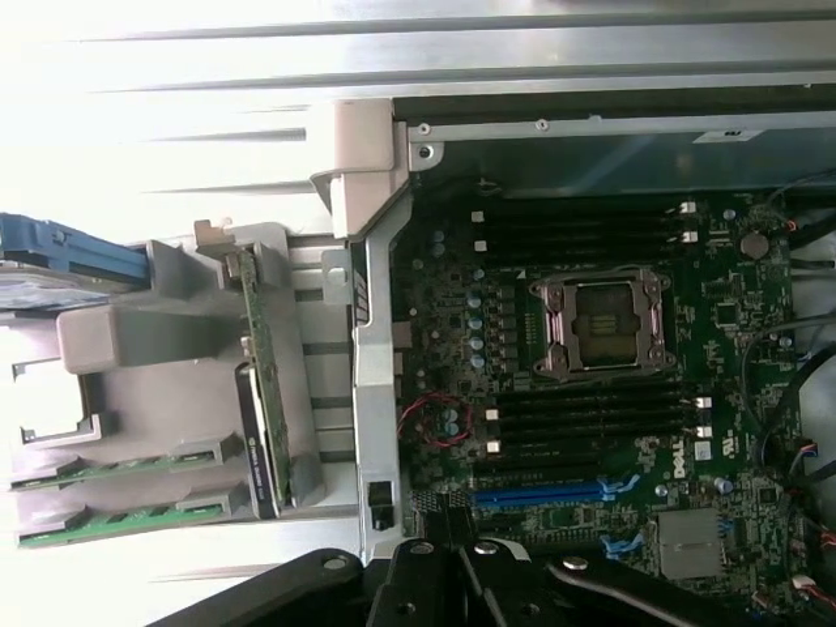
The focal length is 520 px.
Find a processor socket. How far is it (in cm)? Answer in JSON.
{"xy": [605, 332], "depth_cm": 36.1}
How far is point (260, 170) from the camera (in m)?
0.379
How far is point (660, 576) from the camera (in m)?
0.363
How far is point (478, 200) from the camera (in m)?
0.348
